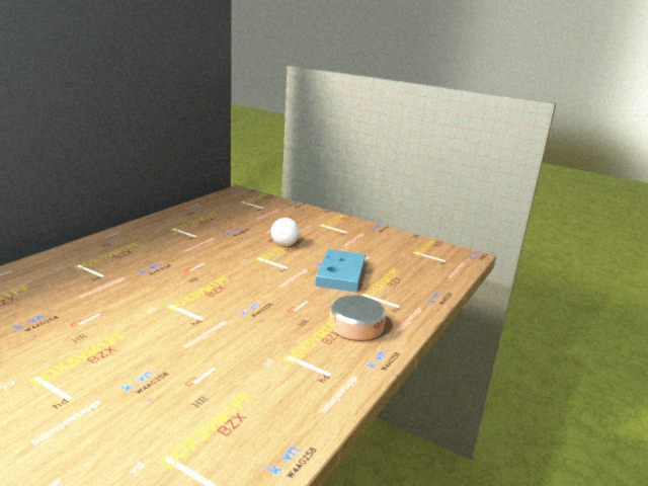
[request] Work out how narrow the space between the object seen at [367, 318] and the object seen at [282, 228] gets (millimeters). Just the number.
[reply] 251
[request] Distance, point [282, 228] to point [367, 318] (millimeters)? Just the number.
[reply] 336
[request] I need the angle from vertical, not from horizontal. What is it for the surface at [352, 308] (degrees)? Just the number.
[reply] 90
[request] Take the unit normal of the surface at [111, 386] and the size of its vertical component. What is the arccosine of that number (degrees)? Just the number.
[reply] 0
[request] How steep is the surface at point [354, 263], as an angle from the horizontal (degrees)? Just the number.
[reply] 0
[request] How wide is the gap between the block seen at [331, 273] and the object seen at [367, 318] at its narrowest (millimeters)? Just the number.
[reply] 69
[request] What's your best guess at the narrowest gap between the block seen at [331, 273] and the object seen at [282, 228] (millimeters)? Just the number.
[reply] 72
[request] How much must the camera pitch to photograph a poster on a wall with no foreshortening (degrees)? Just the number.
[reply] 23
